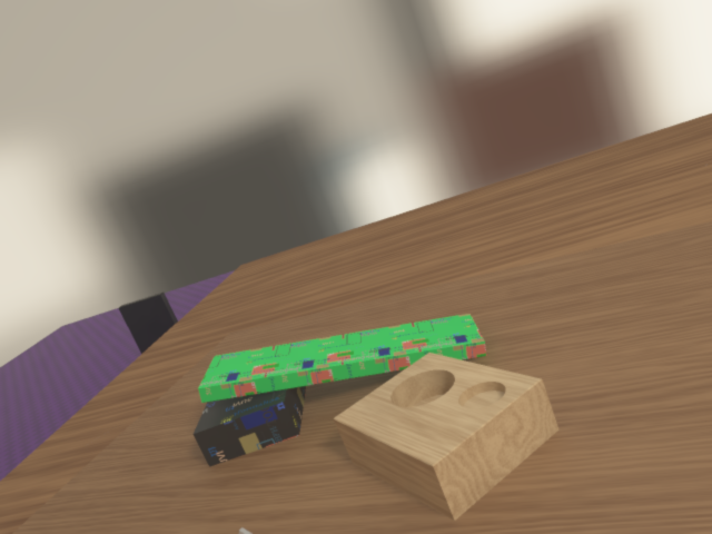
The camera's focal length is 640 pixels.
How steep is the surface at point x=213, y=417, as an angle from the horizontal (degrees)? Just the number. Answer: 0
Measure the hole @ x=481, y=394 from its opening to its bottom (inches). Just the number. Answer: 0.2
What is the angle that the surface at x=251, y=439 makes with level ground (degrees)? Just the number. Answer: 90
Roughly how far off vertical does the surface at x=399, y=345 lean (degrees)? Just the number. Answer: 79
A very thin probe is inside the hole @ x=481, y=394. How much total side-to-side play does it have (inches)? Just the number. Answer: 1.0
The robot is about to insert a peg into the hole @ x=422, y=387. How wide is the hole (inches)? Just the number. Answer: 1.5
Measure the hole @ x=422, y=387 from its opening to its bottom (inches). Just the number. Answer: 0.7
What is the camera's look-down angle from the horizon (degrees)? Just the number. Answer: 15
